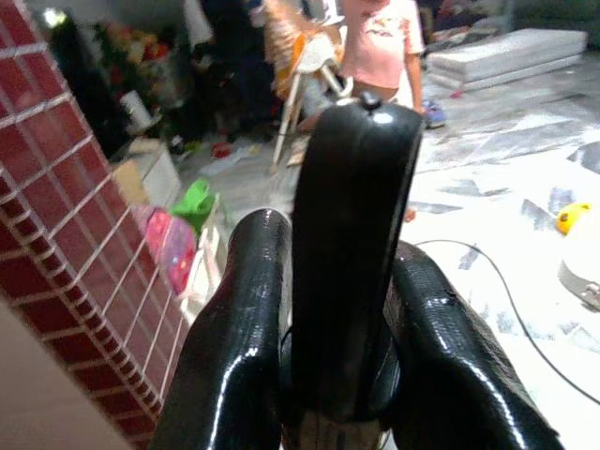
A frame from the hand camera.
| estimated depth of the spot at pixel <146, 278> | 0.528 m |
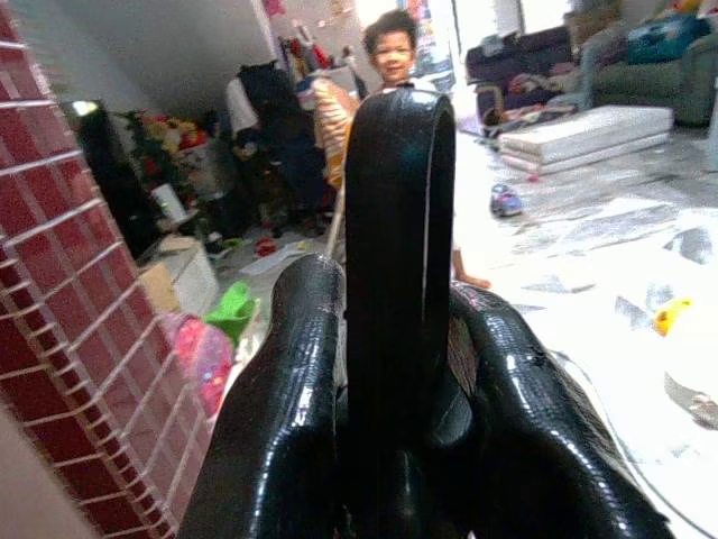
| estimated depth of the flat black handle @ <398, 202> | 0.064 m |
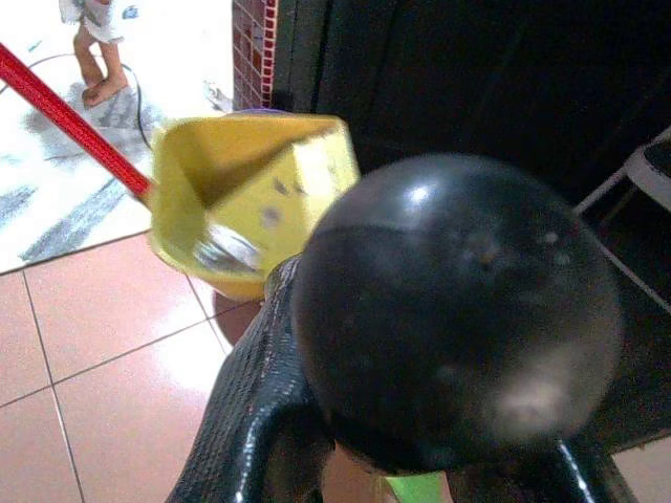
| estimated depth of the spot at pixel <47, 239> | 0.981 m |
